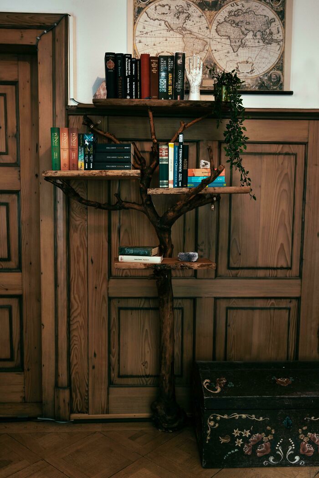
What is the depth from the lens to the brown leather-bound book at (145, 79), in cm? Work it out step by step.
Edges: (144, 53), (146, 99)
Physical span across the line of sight ≈ 24.1 cm
Apparent span = sqrt((146 - 144)^2 + (99 - 53)^2) = 46 px
Focal length ≈ 370 px
Distance = focal length * physical span / apparent span = 370 * 24.1 / 46 = 193.8 cm
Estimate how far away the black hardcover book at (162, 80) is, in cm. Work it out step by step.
Edges: (163, 55), (162, 99)
Physical span across the line of sight ≈ 23.4 cm
Apparent span = sqrt((163 - 162)^2 + (99 - 55)^2) = 44 px
Distance = focal length * physical span / apparent span = 370 * 23.4 / 44 = 196.8 cm
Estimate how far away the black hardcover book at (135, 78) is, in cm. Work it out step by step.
Edges: (134, 58), (134, 99)
Physical span across the line of sight ≈ 21.9 cm
Apparent span = 99 - 58 = 41 px
Distance = focal length * physical span / apparent span = 370 * 21.9 / 41 = 197.6 cm
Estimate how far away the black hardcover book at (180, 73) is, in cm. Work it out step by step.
Edges: (179, 52), (179, 100)
Physical span across the line of sight ≈ 25.3 cm
Apparent span = 100 - 52 = 48 px
Distance = focal length * physical span / apparent span = 370 * 25.3 / 48 = 195.0 cm
